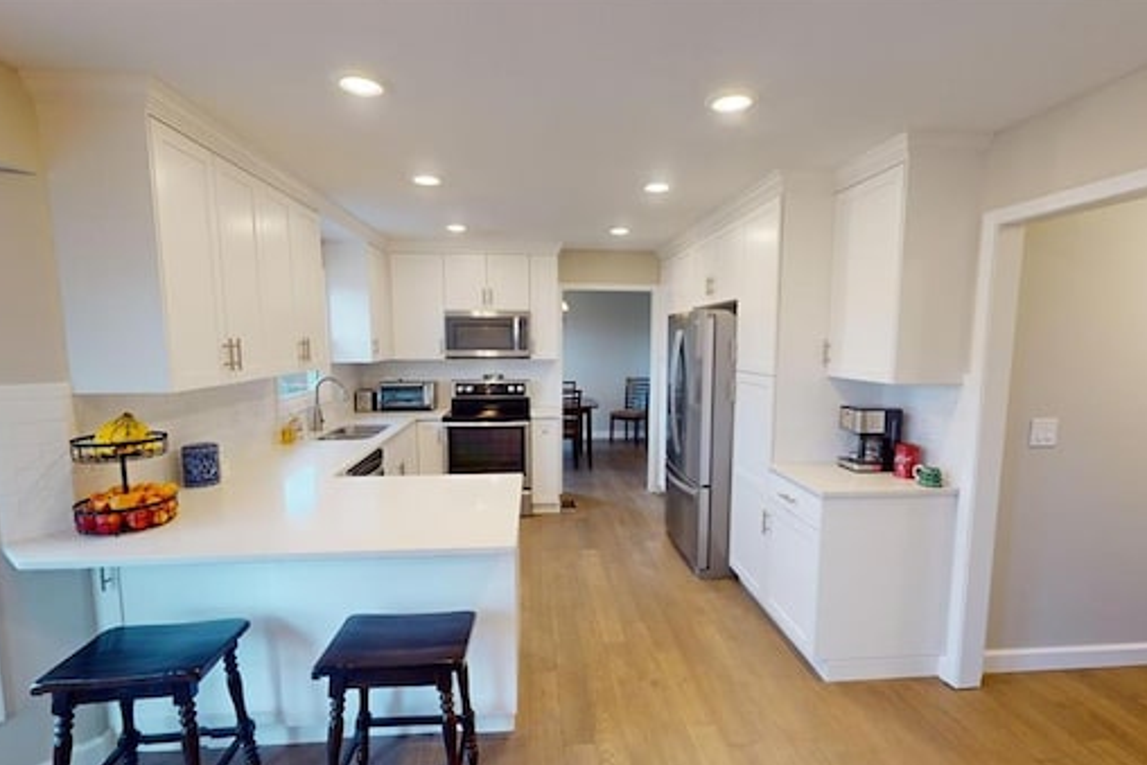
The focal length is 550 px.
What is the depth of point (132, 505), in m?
1.841
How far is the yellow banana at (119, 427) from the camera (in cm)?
188.8
